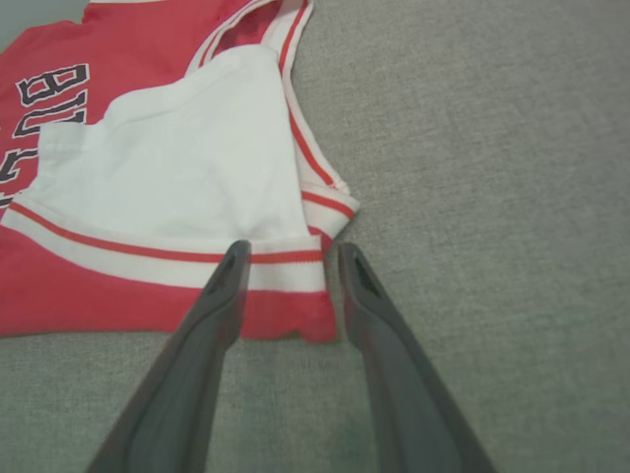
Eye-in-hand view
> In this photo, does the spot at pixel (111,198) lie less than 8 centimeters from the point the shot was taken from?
no
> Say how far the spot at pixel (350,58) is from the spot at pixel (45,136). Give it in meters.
0.160 meters
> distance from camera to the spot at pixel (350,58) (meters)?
0.157 meters
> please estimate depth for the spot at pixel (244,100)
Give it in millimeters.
144 millimeters
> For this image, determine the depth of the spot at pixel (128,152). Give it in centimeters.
15.2 centimeters
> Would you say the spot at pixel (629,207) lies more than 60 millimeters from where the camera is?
yes
